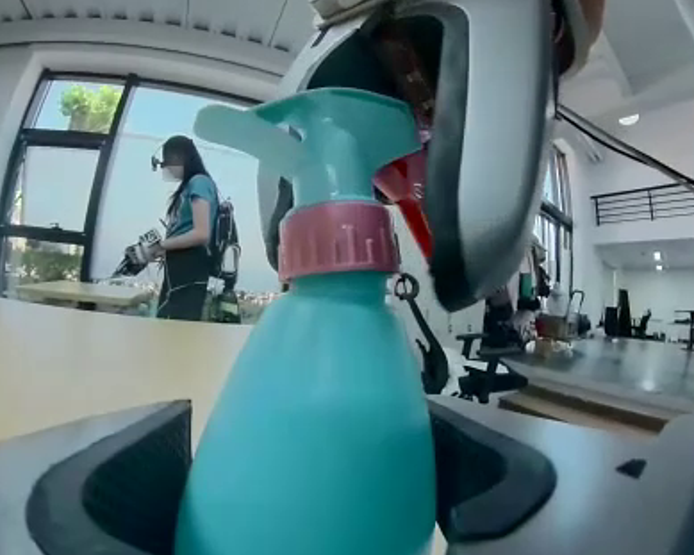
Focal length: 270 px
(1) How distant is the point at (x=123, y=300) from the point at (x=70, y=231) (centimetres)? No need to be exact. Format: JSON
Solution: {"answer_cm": 137}
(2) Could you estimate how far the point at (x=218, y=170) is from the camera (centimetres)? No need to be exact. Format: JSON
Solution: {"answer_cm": 212}
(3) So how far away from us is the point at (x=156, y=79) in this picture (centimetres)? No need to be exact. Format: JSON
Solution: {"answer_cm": 171}
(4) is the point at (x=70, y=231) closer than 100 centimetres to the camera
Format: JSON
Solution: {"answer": false}
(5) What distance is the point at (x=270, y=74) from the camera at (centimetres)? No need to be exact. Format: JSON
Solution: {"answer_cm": 199}
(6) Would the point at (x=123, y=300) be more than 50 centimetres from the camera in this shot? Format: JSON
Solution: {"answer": true}
